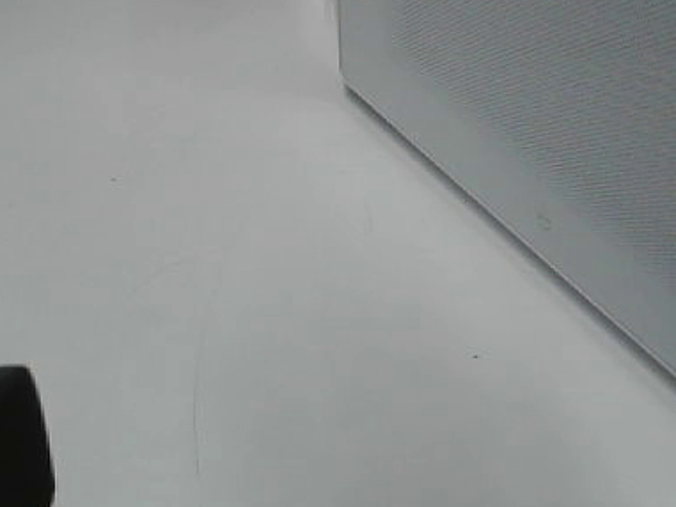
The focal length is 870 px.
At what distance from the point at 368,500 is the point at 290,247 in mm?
152

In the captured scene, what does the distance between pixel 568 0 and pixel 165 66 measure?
1.034 ft

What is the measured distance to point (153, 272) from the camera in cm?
47.5

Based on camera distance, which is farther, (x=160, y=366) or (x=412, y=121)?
(x=412, y=121)

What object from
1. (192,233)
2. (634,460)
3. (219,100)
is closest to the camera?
(634,460)

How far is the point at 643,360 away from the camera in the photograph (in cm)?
42.4

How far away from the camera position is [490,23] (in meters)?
0.40

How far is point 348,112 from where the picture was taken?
0.55 metres

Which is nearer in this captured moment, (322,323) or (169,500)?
(169,500)

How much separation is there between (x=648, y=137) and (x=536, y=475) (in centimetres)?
15.6

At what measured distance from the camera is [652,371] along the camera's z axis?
0.42m

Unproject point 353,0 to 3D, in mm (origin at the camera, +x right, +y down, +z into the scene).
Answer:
(9, -143, 495)

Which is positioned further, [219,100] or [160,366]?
[219,100]

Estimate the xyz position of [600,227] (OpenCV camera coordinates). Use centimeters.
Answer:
(12.2, -1.2, 40.2)

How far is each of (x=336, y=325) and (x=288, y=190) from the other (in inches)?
3.94

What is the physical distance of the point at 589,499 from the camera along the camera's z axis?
1.246 ft

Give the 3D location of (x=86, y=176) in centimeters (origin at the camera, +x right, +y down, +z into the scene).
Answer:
(-14.7, -4.5, 52.4)

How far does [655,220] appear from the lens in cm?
36.7

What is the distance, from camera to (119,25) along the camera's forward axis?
0.62 m

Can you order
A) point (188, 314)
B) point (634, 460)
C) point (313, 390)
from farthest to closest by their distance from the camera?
point (188, 314)
point (313, 390)
point (634, 460)

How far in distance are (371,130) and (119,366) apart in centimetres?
20.9

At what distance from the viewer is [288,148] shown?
1.743ft
